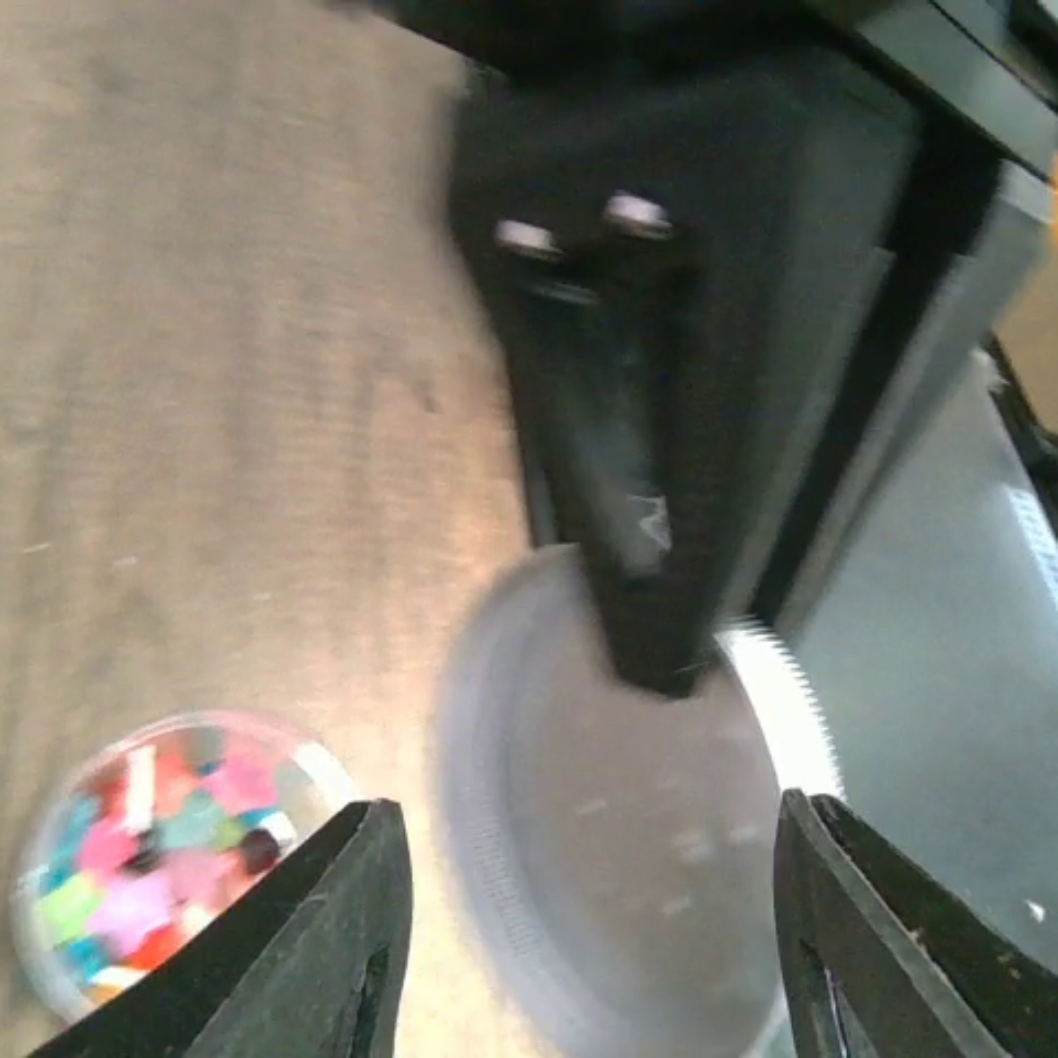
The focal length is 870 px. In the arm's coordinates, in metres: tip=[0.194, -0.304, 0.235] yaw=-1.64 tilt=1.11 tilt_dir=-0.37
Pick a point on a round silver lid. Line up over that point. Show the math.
Round silver lid: pixel (607, 805)
Going straight down, the gripper lands at: (206, 1015)
Error right in the picture ≈ 0.025 m
Error up in the picture ≈ 0.019 m
Picture right, in the arm's axes = (cos(yaw), sin(yaw)) = (cos(-1.64), sin(-1.64)) = (-0.069, -0.998)
Picture up, in the arm's axes = (-sin(yaw), cos(yaw)) = (0.998, -0.069)
Move = error right × picture right + error up × picture up = 0.025 × (-0.069, -0.998) + 0.019 × (0.998, -0.069) = (0.017, -0.026) m
Goal = tip + move = (0.194, -0.304) + (0.017, -0.026) = (0.211, -0.330) m
Distance to move = √(0.017² + (-0.026)²) = 0.031 m
Lined up before the move (within 0.02 m)? 0.031 ≥ 0.02, so no
